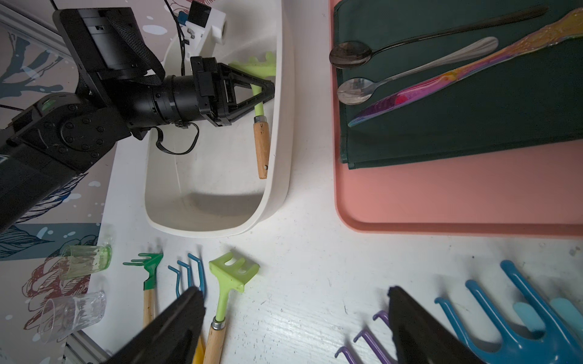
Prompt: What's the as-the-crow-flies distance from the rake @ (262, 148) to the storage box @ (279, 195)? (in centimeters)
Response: roughly 7.5 cm

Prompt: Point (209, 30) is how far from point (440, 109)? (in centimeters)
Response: roughly 29.1 cm

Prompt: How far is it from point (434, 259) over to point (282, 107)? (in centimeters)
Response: roughly 22.8 cm

